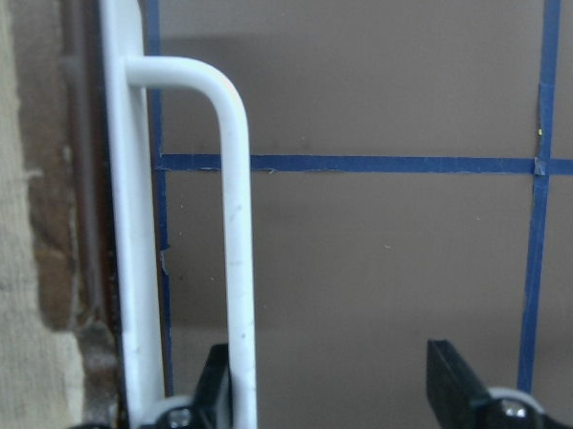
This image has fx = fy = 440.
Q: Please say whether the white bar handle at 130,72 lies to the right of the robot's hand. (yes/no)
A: no
